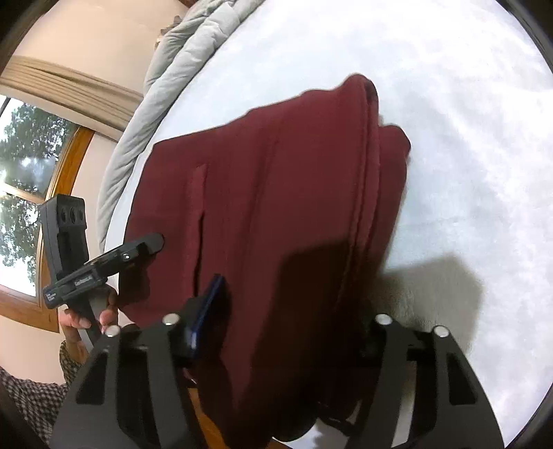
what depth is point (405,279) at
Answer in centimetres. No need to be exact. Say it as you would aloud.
Ten centimetres
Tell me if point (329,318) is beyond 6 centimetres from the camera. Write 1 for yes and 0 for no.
1
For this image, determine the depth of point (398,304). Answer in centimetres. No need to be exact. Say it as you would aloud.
Ten centimetres
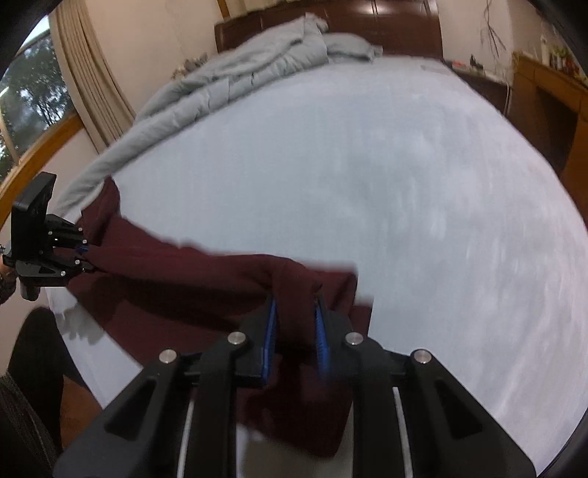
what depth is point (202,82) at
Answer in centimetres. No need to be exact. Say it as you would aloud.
Eighty-five centimetres
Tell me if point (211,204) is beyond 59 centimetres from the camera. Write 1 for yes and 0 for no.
0
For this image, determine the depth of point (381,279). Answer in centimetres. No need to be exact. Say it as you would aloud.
Twenty centimetres
